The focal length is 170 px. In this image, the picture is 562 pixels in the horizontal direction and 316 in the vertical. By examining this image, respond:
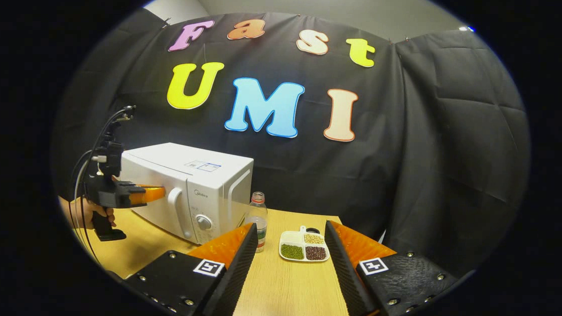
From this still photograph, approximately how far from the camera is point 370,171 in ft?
2.433

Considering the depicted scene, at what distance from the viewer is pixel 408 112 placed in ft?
1.944

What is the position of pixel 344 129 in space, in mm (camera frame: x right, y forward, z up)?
(313, 737, 162)

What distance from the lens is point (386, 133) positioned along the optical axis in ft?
2.293

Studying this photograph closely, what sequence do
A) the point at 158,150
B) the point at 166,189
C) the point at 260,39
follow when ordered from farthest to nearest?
the point at 260,39, the point at 158,150, the point at 166,189

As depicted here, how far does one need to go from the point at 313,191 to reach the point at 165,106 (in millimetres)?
996

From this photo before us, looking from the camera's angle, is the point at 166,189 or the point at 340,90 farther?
the point at 340,90

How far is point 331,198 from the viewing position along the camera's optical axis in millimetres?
781

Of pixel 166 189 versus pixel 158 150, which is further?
pixel 158 150

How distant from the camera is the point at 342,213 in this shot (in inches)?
31.02

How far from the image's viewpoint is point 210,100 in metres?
0.733

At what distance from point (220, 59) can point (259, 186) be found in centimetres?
82.9

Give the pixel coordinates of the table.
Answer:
[279,295]

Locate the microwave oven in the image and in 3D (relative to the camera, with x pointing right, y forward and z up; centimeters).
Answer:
(189, 194), at (-21.0, 31.7, -9.4)

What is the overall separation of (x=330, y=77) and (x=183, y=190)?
835 mm

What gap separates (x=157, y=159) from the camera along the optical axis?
15.46 inches

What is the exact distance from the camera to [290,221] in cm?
61.8

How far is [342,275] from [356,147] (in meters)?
0.768

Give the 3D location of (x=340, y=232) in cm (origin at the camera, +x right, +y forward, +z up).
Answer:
(4.7, 11.1, -6.9)
